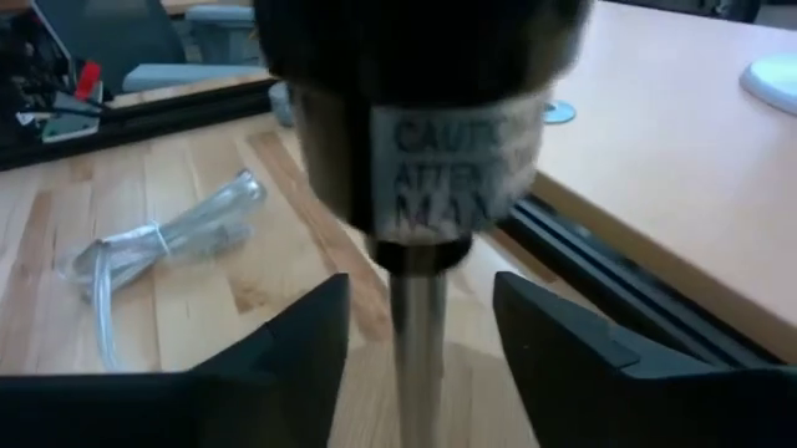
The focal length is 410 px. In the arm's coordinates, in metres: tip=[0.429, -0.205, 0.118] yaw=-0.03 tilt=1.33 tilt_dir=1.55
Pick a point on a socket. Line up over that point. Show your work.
Socket: pixel (417, 112)
Where the gripper would land: below the picture
Error right in the picture ≈ -0.006 m
Error up in the picture ≈ -0.026 m, ignoring height (the point only appears above the landing spot because of the viewpoint)
Picture right, in the arm's axes = (cos(yaw), sin(yaw)) = (cos(-0.03), sin(-0.03)) = (1.000, -0.030)
Picture up, in the arm's axes = (-sin(yaw), cos(yaw)) = (0.030, 1.000)
Move = error right * picture right + error up * picture up = -0.006 * (1.000, -0.030) + (-0.026) * (0.030, 1.000) = (-0.007, -0.026) m
New position = tip + move = (0.429, -0.205) + (-0.007, -0.026) = (0.422, -0.231) m
Distance to move = sqrt((-0.007)^2 + (-0.026)^2) = 0.027 m
Already lined up (within 0.02 m)? 0.027 >= 0.02, so no
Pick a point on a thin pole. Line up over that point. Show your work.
Thin pole: pixel (419, 336)
Where the gripper would land: below the picture
Error right in the picture ≈ -0.006 m
Error up in the picture ≈ -0.018 m, ignoring height (the point only appears above the landing spot because of the viewpoint)
Picture right, in the arm's axes = (cos(yaw), sin(yaw)) = (cos(-0.03), sin(-0.03)) = (1.000, -0.030)
Picture up, in the arm's axes = (-sin(yaw), cos(yaw)) = (0.030, 1.000)
Move = error right * picture right + error up * picture up = -0.006 * (1.000, -0.030) + (-0.018) * (0.030, 1.000) = (-0.007, -0.018) m
New position = tip + move = (0.429, -0.205) + (-0.007, -0.018) = (0.422, -0.223) m
Distance to move = sqrt((-0.007)^2 + (-0.018)^2) = 0.019 m
Already lined up (within 0.02 m)? 0.019 < 0.02, so yes
